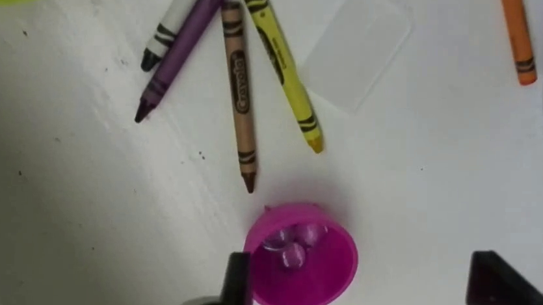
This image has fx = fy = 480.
the translucent rectangle real width:
0.036 meters
nearest pick (the translucent rectangle, the pink bowl):
the translucent rectangle
